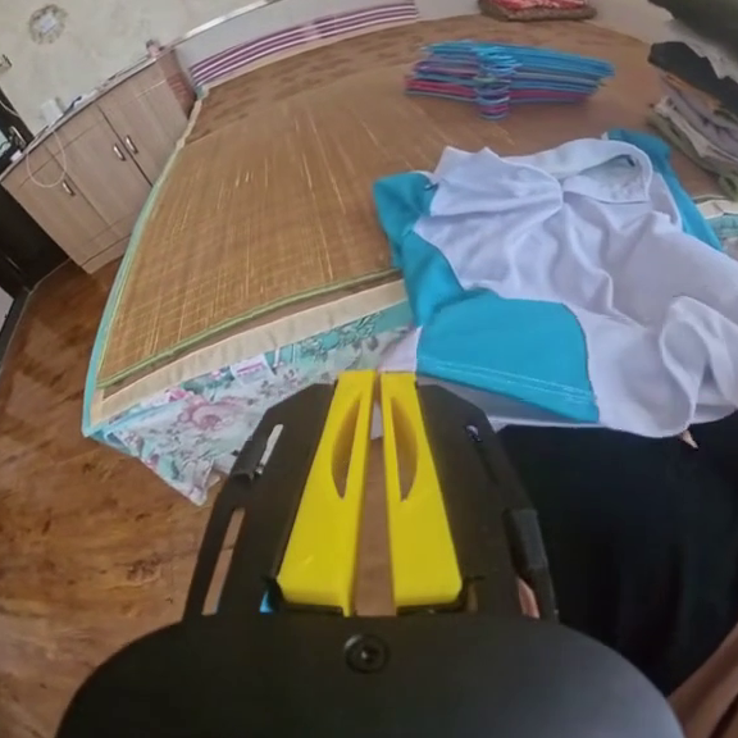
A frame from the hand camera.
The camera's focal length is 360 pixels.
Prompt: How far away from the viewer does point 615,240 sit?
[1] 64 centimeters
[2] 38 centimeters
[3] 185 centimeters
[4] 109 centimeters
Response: [2]

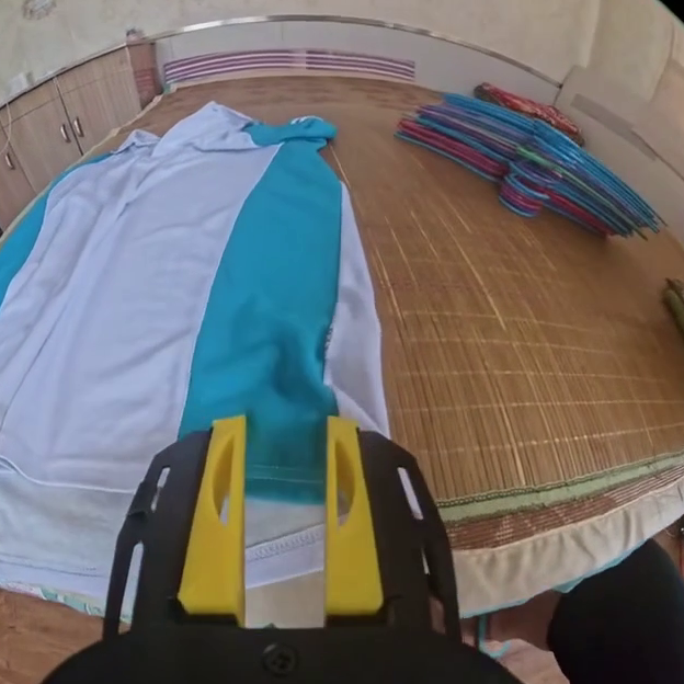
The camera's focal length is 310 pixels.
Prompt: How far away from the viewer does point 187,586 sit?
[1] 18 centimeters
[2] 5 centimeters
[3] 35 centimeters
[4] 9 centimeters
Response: [2]

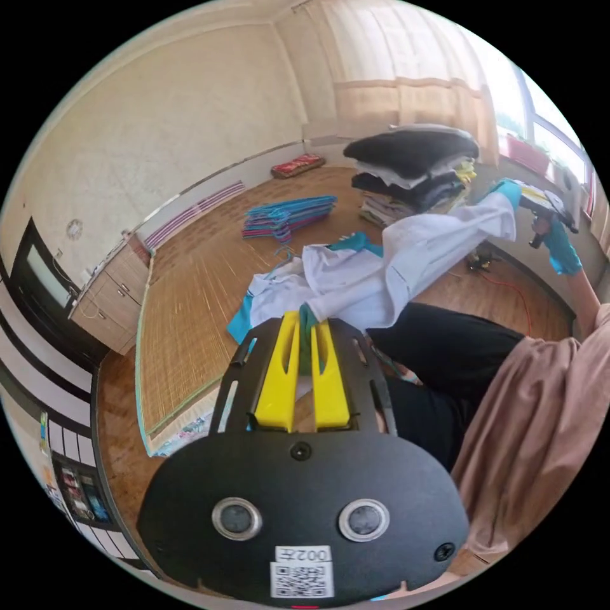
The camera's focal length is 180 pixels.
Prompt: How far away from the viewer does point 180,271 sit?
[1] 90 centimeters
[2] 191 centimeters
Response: [1]

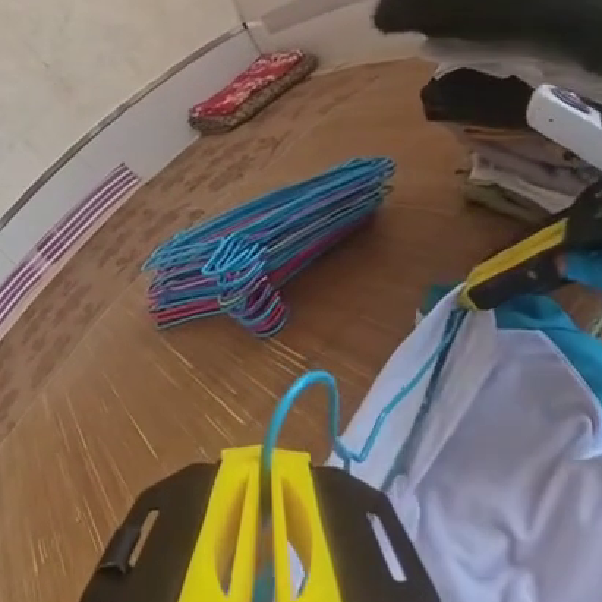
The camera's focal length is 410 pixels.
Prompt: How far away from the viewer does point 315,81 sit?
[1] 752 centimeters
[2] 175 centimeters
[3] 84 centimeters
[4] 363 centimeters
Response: [2]

